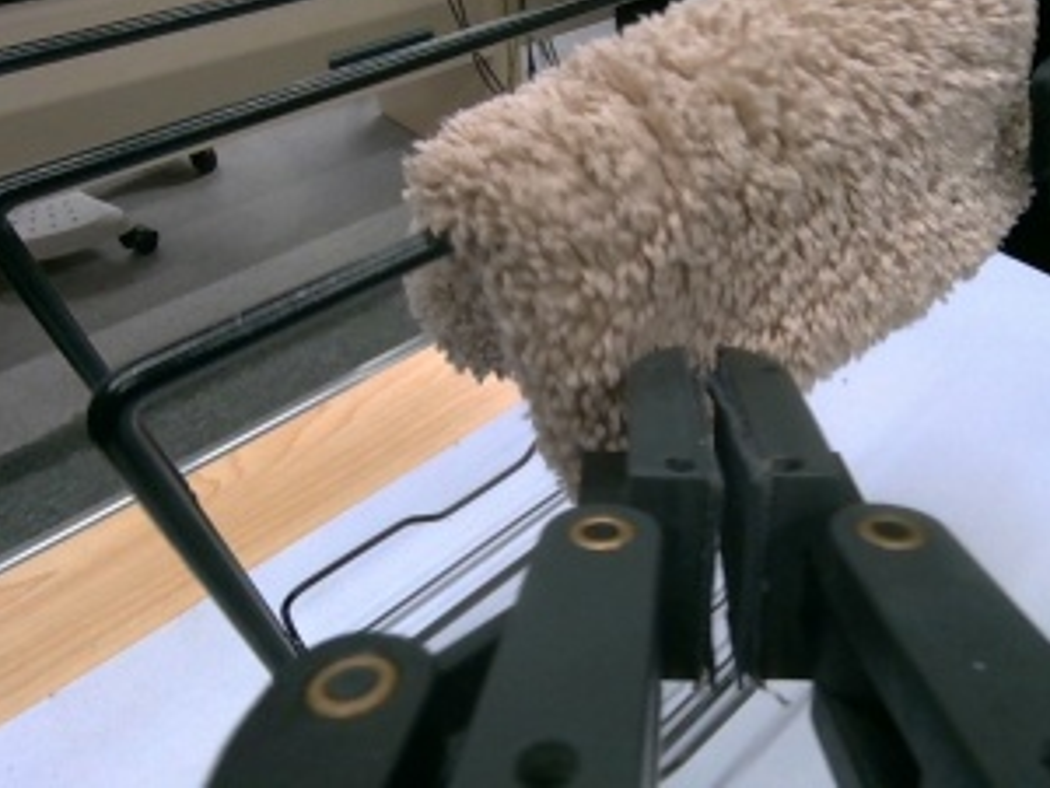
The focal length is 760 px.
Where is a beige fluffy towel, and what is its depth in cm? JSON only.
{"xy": [743, 183], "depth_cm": 11.4}
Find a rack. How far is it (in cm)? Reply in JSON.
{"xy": [131, 383], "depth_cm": 7.9}
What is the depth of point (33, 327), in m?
1.38
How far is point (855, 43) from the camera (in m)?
0.13
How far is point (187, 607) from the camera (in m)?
0.36
